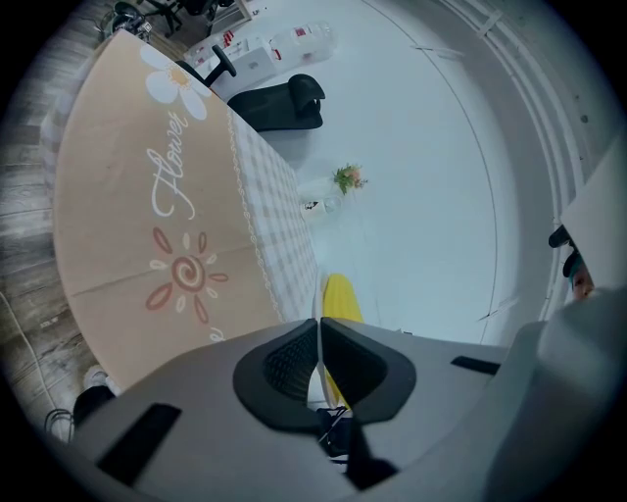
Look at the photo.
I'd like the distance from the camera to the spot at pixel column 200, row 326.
132 mm

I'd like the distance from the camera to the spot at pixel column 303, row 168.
874 mm

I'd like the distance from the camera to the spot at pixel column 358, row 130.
806 mm

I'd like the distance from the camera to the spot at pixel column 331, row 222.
884 mm

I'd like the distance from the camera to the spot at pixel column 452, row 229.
803 mm

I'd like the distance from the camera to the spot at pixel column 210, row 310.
153 mm

